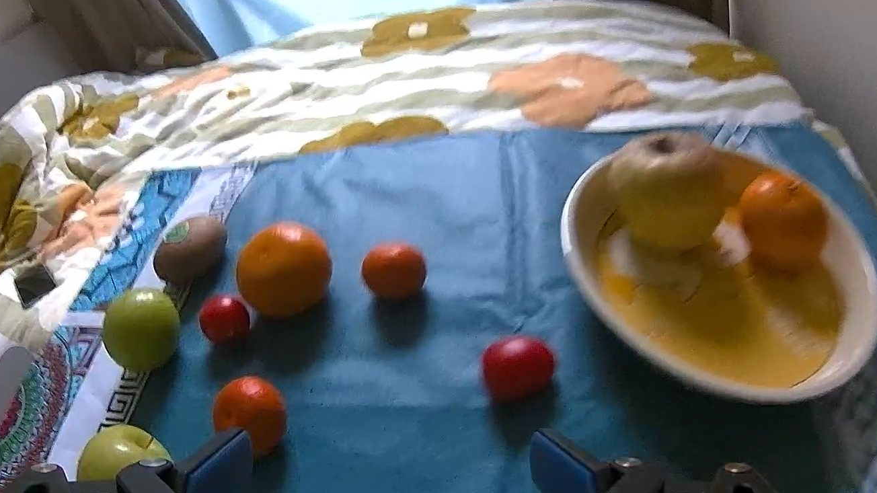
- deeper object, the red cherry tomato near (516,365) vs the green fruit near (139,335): The green fruit
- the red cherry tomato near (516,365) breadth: 3 cm
